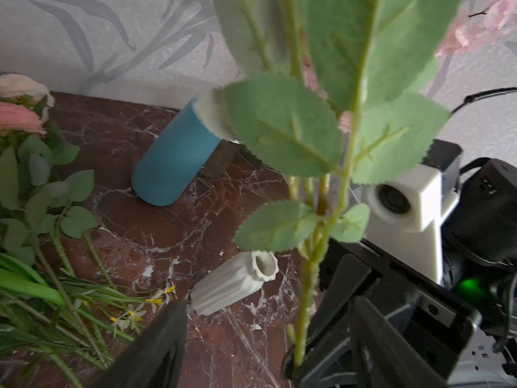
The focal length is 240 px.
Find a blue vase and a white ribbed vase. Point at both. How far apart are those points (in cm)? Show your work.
Blue vase: at (182, 149), depth ≈ 38.3 cm
White ribbed vase: at (235, 280), depth ≈ 34.9 cm
Difference in the image plane ≈ 20.8 cm
Depth difference = 38.3 - 34.9 = 3.4 cm
Total distance = √(difference in the image plane² + depth difference²) = √(20.8² + 3.4²) = 21.1 cm
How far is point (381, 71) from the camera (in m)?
0.06
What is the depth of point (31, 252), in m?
0.29
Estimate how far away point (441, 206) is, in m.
0.14
